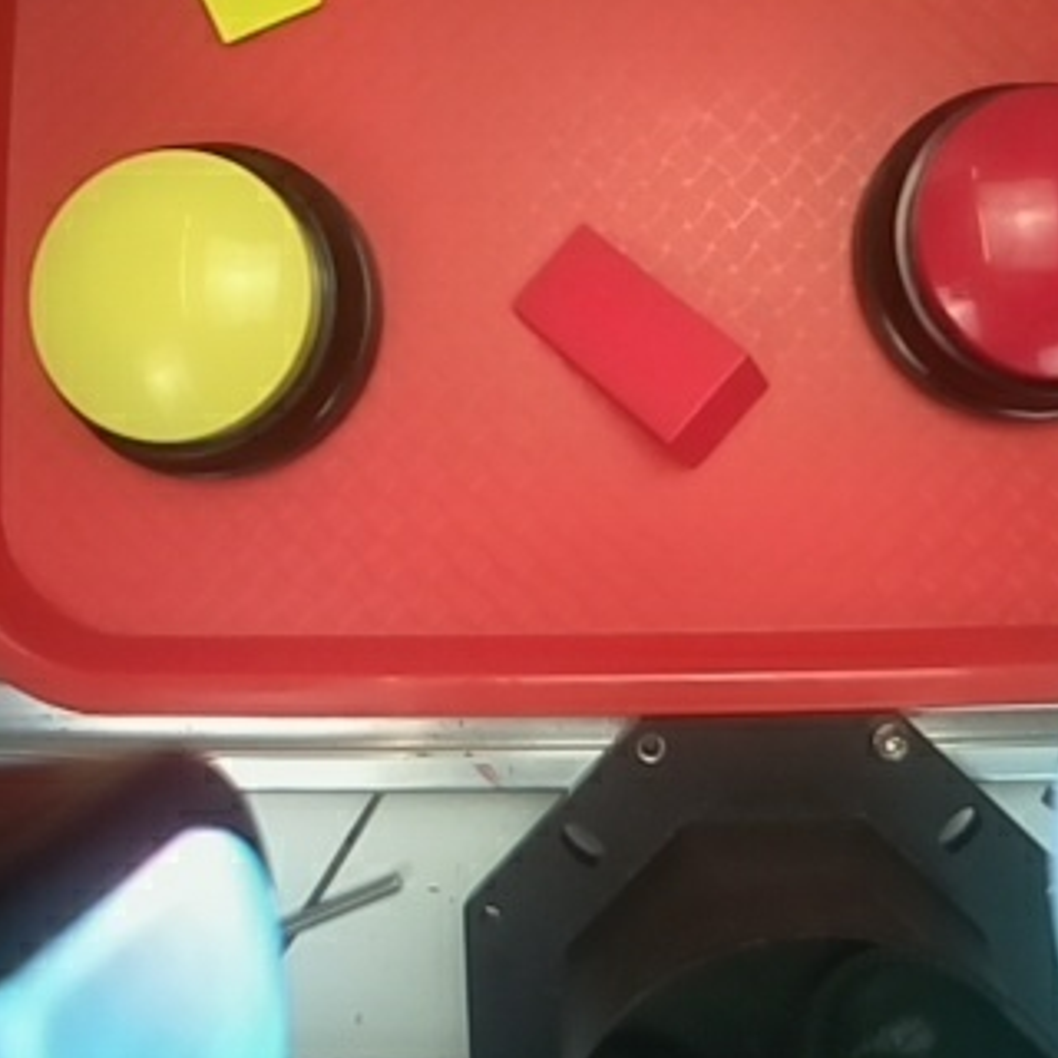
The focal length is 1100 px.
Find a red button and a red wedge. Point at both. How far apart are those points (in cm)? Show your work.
Red button: pixel (1039, 243), depth ≈ 25.5 cm
Red wedge: pixel (639, 345), depth ≈ 27.0 cm
Difference in the image plane ≈ 9.7 cm
Depth difference = 27.0 − 25.5 = 1.5 cm
Straight-line distance = √(difference in the image plane² + depth difference²) = √(9.7² + 1.5²) = 9.8 cm
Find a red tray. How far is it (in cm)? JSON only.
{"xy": [672, 610], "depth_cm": 28.3}
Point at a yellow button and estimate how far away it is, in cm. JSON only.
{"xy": [183, 295], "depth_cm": 24.8}
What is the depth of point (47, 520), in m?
0.28
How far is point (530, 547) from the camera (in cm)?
28.3
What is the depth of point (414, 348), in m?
0.28
